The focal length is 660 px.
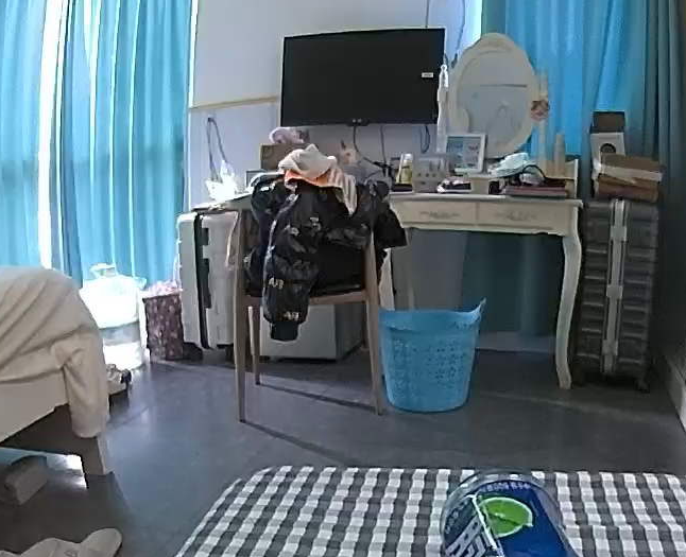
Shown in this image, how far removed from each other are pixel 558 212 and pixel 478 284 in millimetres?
634

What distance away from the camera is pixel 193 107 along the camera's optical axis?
331.2cm

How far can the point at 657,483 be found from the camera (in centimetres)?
46.4

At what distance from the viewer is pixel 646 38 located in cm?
246.8

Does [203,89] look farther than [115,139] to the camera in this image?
No

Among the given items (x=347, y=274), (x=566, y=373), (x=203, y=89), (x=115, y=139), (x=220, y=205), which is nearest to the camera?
(x=347, y=274)

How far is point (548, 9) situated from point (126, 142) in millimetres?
2291

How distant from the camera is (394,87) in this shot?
9.338 feet

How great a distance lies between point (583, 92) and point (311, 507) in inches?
101.78

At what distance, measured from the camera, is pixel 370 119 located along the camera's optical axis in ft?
9.54

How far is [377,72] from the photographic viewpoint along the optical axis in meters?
2.86

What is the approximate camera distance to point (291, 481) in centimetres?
50.8

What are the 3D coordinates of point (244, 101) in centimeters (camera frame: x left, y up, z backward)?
(50.8, 89.8, -318.2)

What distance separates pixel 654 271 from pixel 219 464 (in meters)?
1.65

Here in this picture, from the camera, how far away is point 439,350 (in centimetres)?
210.5

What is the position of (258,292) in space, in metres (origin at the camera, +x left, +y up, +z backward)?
(0.261, -0.037, -2.026)

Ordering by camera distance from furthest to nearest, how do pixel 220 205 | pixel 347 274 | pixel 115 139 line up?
pixel 115 139
pixel 220 205
pixel 347 274

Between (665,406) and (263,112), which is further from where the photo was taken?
(263,112)

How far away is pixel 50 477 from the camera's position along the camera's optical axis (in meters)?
1.75

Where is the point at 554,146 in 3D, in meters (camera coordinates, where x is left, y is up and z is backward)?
(-0.853, 0.581, -2.617)

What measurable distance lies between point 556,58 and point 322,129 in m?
1.10

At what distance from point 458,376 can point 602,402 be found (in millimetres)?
551
